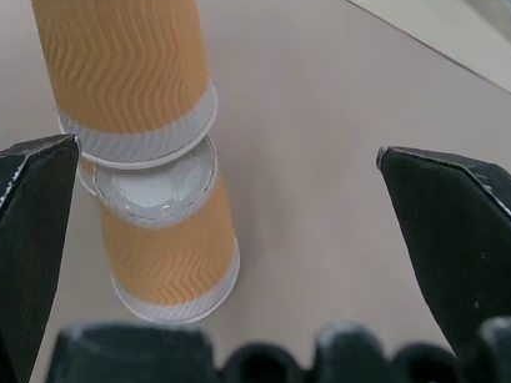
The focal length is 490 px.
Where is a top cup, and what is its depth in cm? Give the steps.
Location: (120, 28)
Edges: (42, 49), (197, 13)
Span in the image = √((197 - 42)² + (49 - 13)²) = 159 px
Actual span ≈ 5.2 cm
Depth = focal length × actual span / span in the image = 490 × 5.2 / 159 = 16.0 cm
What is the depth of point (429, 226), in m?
0.084
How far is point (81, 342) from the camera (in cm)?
5.0
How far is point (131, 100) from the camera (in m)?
0.163
